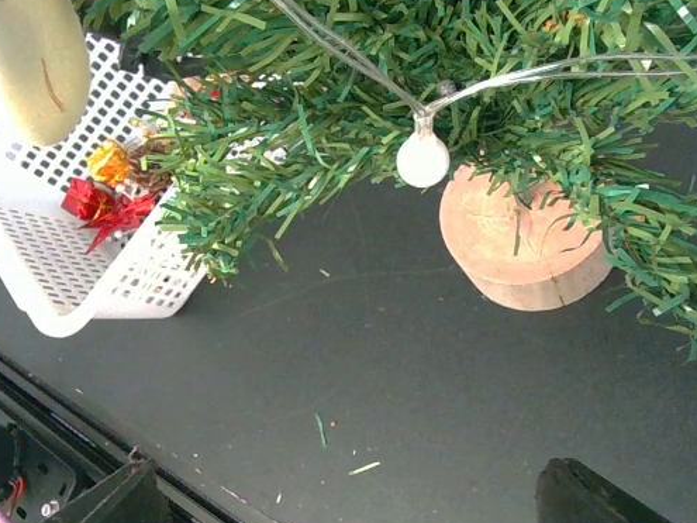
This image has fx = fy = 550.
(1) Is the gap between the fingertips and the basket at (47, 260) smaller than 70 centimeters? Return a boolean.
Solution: true
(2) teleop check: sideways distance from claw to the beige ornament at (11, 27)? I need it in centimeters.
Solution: 7.2 centimeters left
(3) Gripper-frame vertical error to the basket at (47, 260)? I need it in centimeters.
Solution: 9.9 centimeters down
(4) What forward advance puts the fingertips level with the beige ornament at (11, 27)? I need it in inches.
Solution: approx. 2.1 inches
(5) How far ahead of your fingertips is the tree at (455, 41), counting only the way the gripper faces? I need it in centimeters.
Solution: approx. 11.1 centimeters
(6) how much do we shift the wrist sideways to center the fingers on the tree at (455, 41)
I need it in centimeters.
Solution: 3.1 centimeters right
